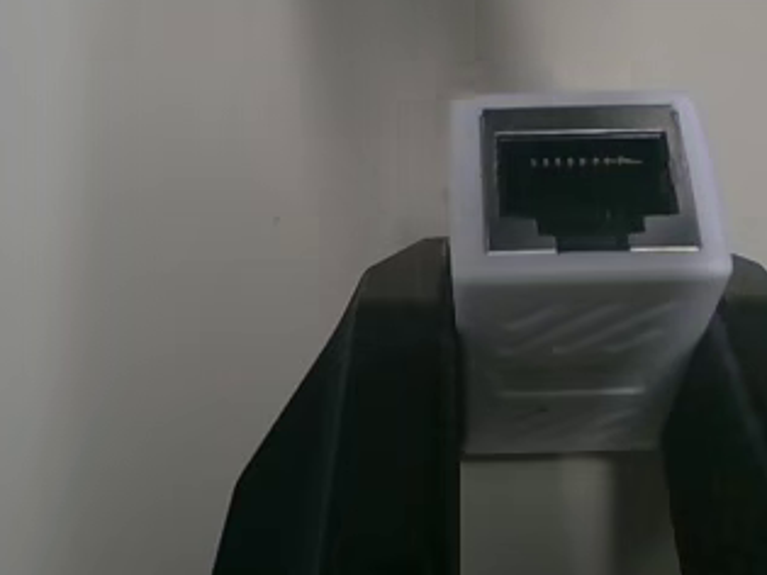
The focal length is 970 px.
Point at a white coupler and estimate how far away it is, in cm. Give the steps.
Pixel: (580, 261)
Edge pixels: (455, 277), (732, 270)
Size in the image = sqrt((732 - 455)**2 + (277 - 270)**2) = 277 px
Actual size ~ 2.1 cm
Distance from the camera = focal length * actual size / size in the image = 970 * 2.1 / 277 = 7.4 cm
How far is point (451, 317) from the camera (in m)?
0.078
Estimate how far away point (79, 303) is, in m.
0.104
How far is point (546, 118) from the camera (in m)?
0.080
